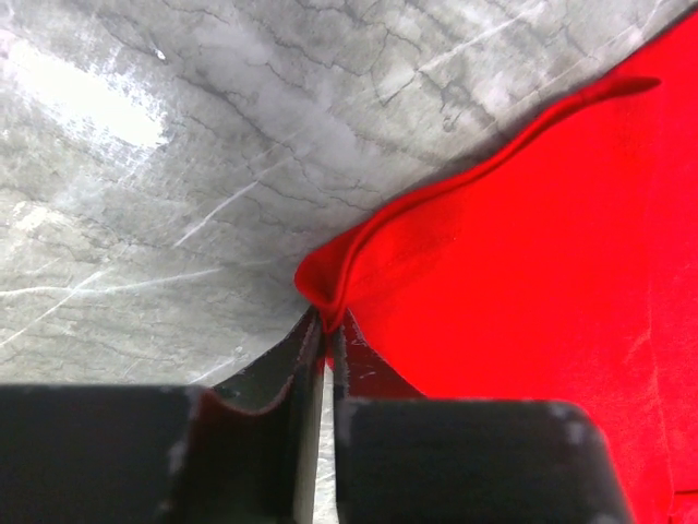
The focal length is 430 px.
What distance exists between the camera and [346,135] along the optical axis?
11.7cm

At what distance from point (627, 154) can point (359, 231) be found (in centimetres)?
8.9

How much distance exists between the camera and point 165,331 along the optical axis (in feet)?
0.465

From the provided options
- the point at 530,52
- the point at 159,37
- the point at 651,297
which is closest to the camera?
the point at 159,37

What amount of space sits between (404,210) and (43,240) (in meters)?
0.103

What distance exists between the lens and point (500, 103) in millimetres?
122

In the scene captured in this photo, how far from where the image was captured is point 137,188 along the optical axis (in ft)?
0.370

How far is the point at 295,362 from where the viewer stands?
93 millimetres

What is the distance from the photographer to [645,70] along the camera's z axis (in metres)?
0.123

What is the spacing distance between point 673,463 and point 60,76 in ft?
1.235

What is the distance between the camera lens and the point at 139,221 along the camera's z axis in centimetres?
11.8

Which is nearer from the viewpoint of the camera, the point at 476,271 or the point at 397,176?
the point at 397,176

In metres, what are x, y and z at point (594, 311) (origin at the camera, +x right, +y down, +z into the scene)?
(0.104, 0.020, 0.178)

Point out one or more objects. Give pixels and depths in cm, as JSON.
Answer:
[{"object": "cloth", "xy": [524, 240], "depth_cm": 14.8}]

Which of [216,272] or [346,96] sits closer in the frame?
[346,96]

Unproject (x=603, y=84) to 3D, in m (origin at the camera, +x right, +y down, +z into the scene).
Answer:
(0.075, -0.053, 0.123)

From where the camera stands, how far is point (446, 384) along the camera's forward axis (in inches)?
7.20

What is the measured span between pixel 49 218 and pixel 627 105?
16.6cm
